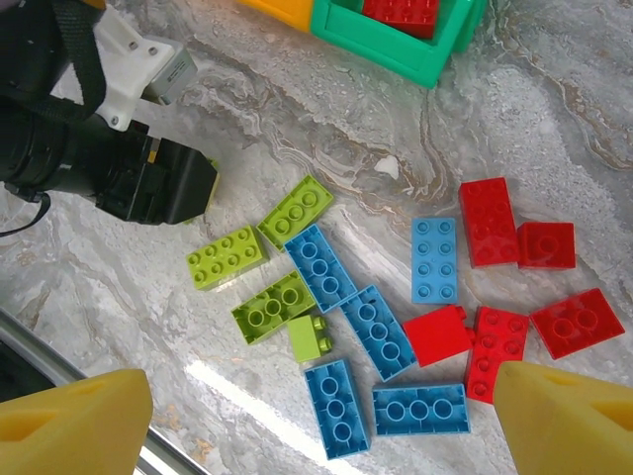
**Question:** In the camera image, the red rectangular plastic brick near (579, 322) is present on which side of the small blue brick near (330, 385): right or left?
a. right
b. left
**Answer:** a

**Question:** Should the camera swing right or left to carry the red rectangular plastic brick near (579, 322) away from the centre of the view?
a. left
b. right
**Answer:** a

